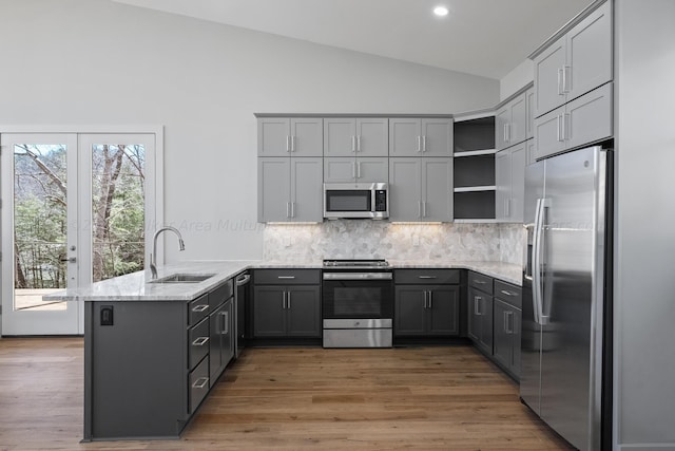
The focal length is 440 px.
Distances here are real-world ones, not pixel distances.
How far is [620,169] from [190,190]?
437 cm

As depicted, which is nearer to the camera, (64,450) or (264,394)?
(64,450)

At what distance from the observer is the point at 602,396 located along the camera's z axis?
2377mm

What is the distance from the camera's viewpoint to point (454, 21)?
13.5ft

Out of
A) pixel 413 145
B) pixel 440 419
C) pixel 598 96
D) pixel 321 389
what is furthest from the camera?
pixel 413 145

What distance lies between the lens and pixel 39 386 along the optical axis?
12.0 feet

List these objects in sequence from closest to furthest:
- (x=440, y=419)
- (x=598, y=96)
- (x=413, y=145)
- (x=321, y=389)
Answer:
(x=598, y=96) → (x=440, y=419) → (x=321, y=389) → (x=413, y=145)

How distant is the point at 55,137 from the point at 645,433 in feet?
20.0

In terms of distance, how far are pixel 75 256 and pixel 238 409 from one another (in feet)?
10.6

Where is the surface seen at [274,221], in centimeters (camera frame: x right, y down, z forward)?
(-71, -5, 501)

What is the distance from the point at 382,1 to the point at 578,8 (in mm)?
1627

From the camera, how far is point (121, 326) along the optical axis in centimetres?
268

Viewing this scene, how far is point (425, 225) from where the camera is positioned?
17.7 ft

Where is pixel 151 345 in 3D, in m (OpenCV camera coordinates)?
(-1.14, 0.74, 2.70)

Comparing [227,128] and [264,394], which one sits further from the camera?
[227,128]

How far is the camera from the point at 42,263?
5184 millimetres

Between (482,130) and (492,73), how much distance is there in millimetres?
657

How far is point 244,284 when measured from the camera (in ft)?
14.9

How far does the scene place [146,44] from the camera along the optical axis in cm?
520

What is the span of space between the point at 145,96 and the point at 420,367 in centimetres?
430

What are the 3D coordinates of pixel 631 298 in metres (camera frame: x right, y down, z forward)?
(1.56, 0.39, 2.35)

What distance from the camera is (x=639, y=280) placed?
7.70 feet

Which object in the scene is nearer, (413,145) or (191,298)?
(191,298)
